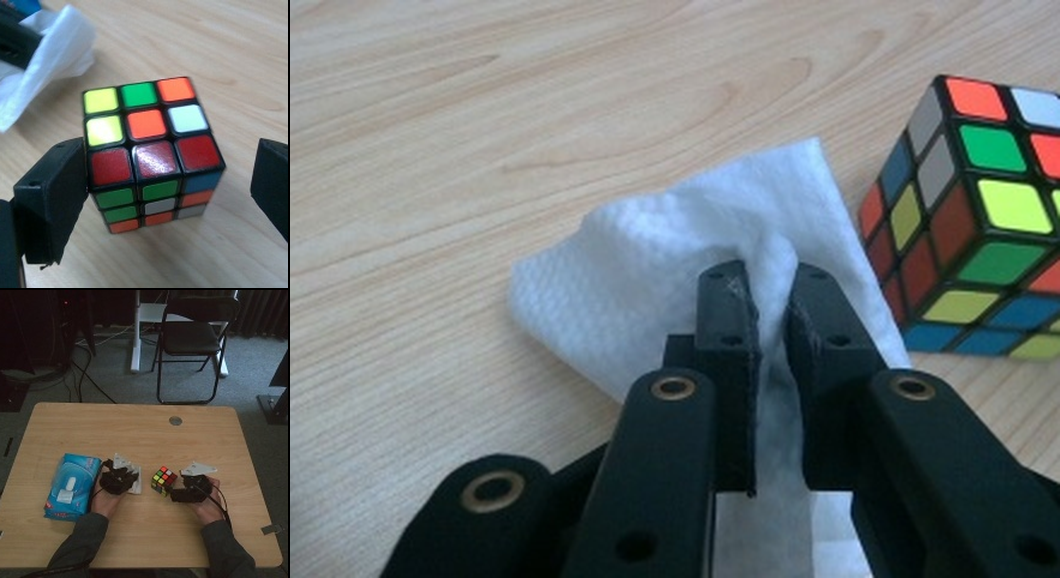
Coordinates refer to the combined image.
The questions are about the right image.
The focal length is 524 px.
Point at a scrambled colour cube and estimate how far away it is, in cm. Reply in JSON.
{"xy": [1019, 222], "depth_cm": 11.4}
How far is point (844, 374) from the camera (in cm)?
7.3
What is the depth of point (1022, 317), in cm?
13.9
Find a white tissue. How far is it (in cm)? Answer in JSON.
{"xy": [685, 259], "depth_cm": 9.8}
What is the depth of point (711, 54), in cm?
22.4
